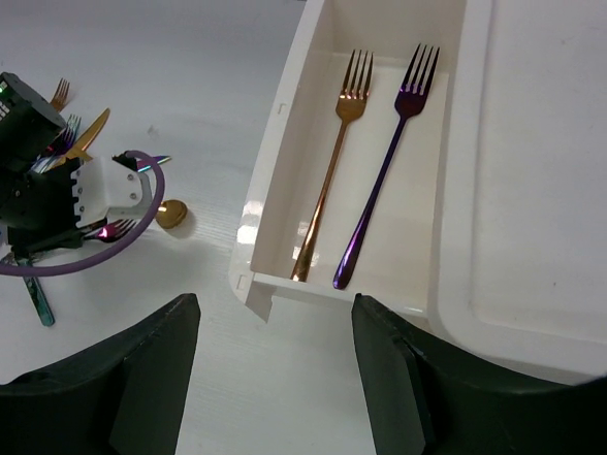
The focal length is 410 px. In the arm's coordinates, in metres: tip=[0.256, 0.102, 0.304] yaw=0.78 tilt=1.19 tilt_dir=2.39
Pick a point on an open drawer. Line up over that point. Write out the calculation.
Open drawer: at (272, 175)
Where the gripper would land: (306, 357)
Gap right in the image ≈ -0.012 m
Gap up in the image ≈ 0.099 m
Image right, in the arm's axes = (cos(yaw), sin(yaw)) = (cos(0.78), sin(0.78)) = (0.711, 0.703)
Image up, in the arm's axes = (-sin(yaw), cos(yaw)) = (-0.703, 0.711)
Move = gap right · image right + gap up · image up = -0.012 · (0.711, 0.703) + 0.099 · (-0.703, 0.711) = (-0.078, 0.062) m
Goal = tip + move = (0.256, 0.102) + (-0.078, 0.062) = (0.178, 0.164) m
Distance to move = √((-0.078)² + 0.062²) = 0.100 m
Lined up before the move (within 0.02 m)? 0.100 ≥ 0.02, so no
